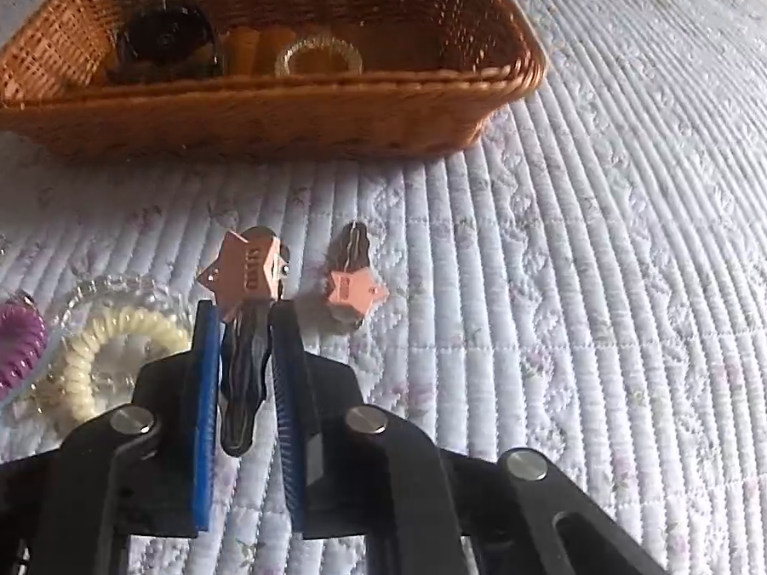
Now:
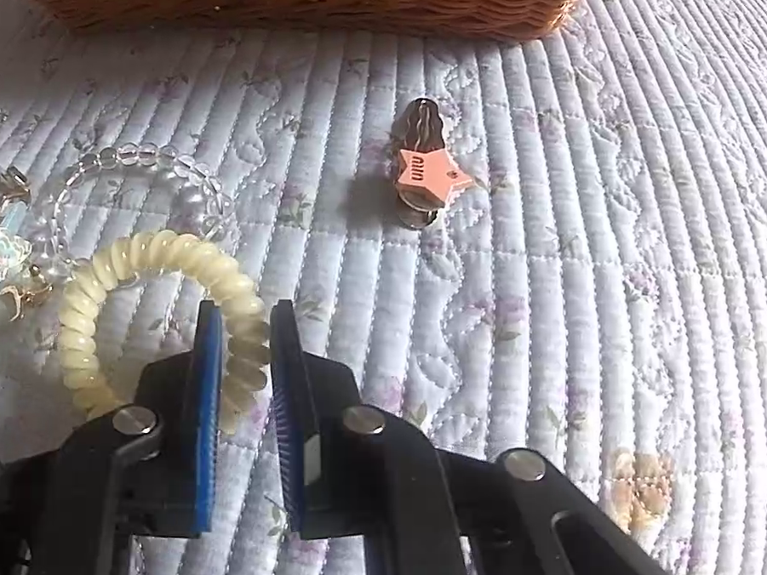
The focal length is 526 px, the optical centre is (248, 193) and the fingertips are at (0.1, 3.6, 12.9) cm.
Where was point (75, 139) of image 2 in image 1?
[71, 265]
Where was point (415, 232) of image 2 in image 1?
[345, 337]
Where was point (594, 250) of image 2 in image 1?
[495, 338]
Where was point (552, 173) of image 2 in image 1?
[462, 276]
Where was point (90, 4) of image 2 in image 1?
[77, 146]
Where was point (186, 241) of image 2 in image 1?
[164, 322]
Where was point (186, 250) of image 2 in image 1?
[164, 329]
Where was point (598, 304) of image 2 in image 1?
[497, 383]
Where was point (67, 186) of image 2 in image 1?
[69, 308]
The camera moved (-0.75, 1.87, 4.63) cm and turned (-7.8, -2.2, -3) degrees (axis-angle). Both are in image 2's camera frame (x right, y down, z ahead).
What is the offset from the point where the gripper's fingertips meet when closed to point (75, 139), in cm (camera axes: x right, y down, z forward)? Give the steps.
Match in image 1: (71, 265)
Lens distortion: too large to triangulate
Depth by eye ≈ 19.8 cm
Right of the camera ≈ -6.8 cm
Down from the camera ≈ -2.1 cm
From the fingertips = (right, down, depth) - fingertips = (-6.8, -2.1, 19.8) - (0.1, 3.6, 12.9) = (-6.9, -5.7, 6.9) cm
Between the fingers? no
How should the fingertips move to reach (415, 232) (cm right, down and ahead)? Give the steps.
Match in image 1: (345, 337)
Lens distortion: small
Without the rotation = (345, 337) rotated by (7.8, 2.2, 3) degrees = (357, 268)
Shift in x = 357 - 415 = -58 px
Pixels from centre = 357 - 248 = 109 px
Depth = (focal length × move right - pixels from centre × move ahead) / shift = (526 × (-0.75) - 109 × 4.63) / (-58) = (-394.5 - 504.67) / (-58) = -899.17 / (-58) = 15.5 cm
Right of the camera ≈ 5.1 cm
Down from the camera ≈ 1.2 cm
From the fingertips = (right, down, depth) - fingertips = (5.1, 1.2, 15.5) - (0.1, 3.6, 12.9) = (5.0, -2.4, 2.6) cm
Between the fingers? no
